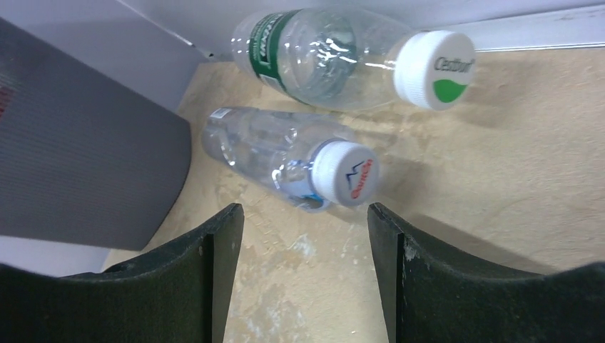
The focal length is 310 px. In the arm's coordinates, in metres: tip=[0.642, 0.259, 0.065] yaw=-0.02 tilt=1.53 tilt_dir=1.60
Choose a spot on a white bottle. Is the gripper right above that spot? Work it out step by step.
White bottle: pixel (337, 55)
Spot straight below the gripper: (357, 232)
Error right in the picture ≈ 0.035 m (measured in the arm's xy plane; from this camera angle, the point appears left of the landing spot)
Error up in the picture ≈ 0.077 m
Picture right, in the arm's axes = (cos(yaw), sin(yaw)) = (cos(-0.02), sin(-0.02)) = (1.000, -0.020)
Picture up, in the arm's axes = (-sin(yaw), cos(yaw)) = (0.020, 1.000)
Move = error right × picture right + error up × picture up = 0.035 × (1.000, -0.020) + 0.077 × (0.020, 1.000) = (0.037, 0.076) m
New position = tip + move = (0.642, 0.259) + (0.037, 0.076) = (0.679, 0.335) m
Length of the move = √(0.037² + 0.076²) = 0.085 m
Lined up (within 0.02 m)? 0.085 ≥ 0.02, so no
